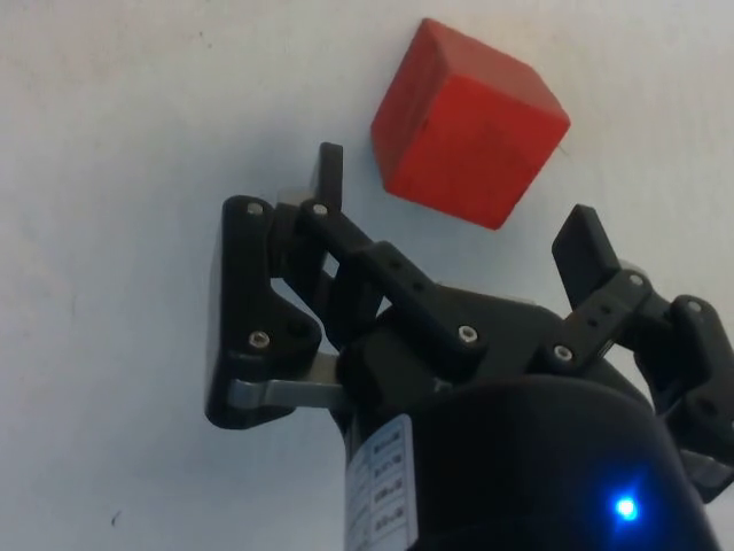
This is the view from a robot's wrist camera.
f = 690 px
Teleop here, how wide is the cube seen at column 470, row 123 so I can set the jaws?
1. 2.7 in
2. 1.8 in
1
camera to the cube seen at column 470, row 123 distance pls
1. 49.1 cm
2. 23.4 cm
2
